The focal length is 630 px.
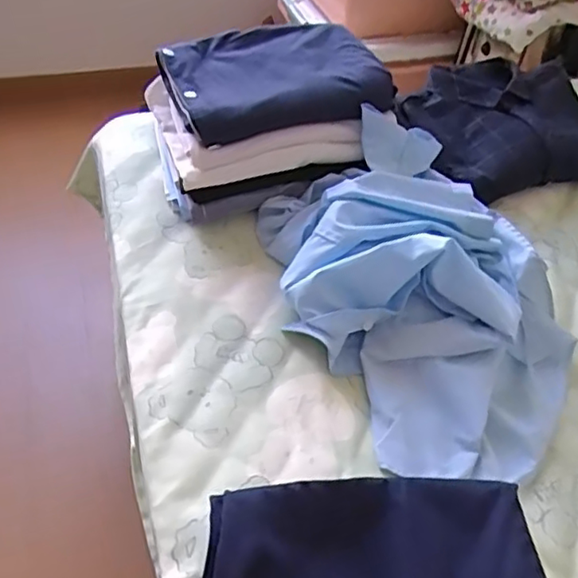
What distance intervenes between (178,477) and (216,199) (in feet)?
1.190

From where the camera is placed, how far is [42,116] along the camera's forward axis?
6.108 feet

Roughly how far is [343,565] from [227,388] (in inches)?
9.07

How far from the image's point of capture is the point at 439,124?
3.207 feet

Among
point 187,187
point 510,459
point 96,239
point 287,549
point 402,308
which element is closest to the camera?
point 287,549

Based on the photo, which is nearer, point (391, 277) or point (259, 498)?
point (259, 498)

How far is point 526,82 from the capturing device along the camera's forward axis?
1013 mm

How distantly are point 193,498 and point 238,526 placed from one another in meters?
0.096

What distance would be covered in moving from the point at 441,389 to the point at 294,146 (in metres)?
0.355

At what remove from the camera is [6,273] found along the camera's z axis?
5.226 feet

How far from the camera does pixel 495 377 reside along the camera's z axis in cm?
64.9

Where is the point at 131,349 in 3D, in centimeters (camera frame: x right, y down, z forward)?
(-16.9, 6.5, 67.3)

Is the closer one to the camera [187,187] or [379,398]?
[379,398]

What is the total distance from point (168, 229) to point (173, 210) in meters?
0.035

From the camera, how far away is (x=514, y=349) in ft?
2.219

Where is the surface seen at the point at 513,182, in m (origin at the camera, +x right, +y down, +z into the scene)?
(0.324, -0.153, 0.905)

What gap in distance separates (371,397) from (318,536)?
0.196 m

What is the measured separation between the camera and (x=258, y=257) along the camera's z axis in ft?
2.558

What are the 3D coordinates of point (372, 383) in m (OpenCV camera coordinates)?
(0.088, 0.099, 0.657)

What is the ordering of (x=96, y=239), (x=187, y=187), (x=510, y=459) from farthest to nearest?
(x=96, y=239), (x=187, y=187), (x=510, y=459)

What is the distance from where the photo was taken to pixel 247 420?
24.49 inches

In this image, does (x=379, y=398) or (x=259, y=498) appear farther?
(x=379, y=398)

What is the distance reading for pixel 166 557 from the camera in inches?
20.79
